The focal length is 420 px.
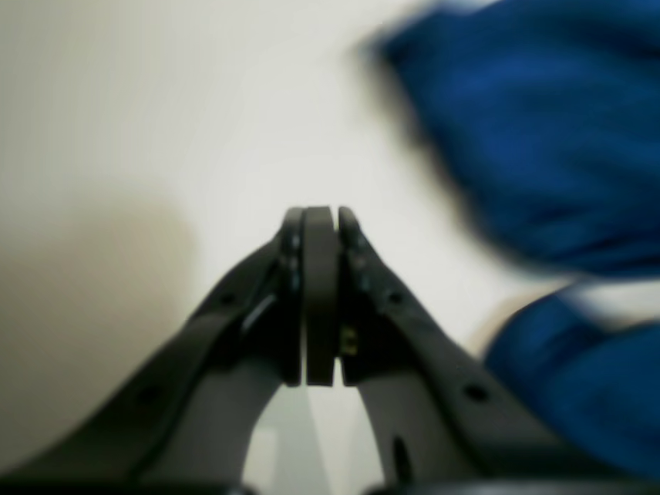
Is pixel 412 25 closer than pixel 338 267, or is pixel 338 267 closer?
pixel 338 267

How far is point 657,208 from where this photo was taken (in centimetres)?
16.8

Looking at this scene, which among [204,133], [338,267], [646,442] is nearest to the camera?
[338,267]

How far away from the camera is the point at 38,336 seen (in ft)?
0.599

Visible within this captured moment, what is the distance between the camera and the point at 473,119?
0.187 m

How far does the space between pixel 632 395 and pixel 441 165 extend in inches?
4.39

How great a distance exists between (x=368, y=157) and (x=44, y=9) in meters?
0.212

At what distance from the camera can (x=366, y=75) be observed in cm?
19.9

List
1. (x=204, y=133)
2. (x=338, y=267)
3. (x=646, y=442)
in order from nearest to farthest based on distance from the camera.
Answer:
(x=338, y=267) → (x=646, y=442) → (x=204, y=133)

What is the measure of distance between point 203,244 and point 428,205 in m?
0.100

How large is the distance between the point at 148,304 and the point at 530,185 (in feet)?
0.557

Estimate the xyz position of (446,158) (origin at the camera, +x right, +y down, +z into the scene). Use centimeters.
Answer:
(5.0, -3.8, 18.3)

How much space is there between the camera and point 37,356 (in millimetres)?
180

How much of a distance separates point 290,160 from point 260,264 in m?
0.106

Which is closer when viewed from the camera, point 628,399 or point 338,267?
point 338,267

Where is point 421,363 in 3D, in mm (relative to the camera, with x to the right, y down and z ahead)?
(15, 19, 68)

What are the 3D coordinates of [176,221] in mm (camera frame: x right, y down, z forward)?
(-71, -12, 190)

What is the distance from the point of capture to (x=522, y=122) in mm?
185

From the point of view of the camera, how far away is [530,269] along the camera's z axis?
0.547 ft

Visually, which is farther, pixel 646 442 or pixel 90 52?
pixel 90 52

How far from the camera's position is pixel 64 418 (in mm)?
170

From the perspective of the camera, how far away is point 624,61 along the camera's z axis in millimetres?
187

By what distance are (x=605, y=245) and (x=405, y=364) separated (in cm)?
13.5
